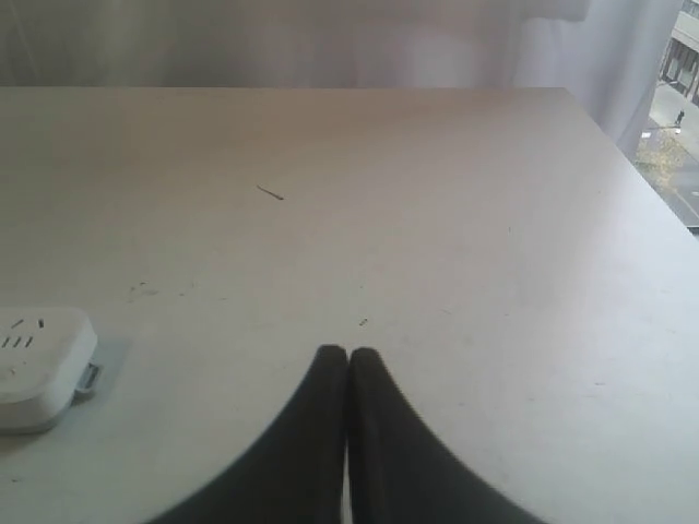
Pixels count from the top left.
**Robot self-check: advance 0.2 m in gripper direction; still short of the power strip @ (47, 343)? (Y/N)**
N

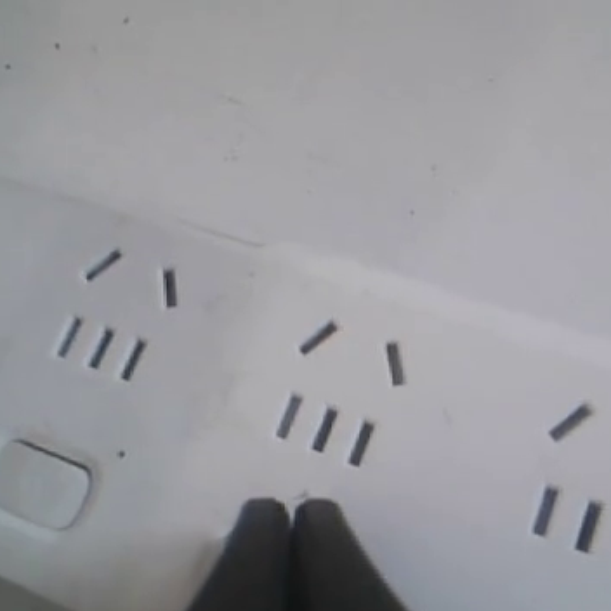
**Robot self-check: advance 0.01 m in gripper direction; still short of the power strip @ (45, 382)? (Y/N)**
Y

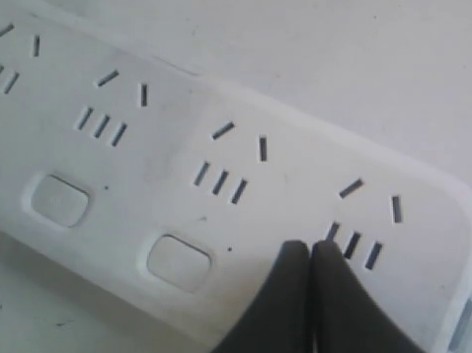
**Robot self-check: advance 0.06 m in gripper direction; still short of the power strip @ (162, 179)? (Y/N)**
N

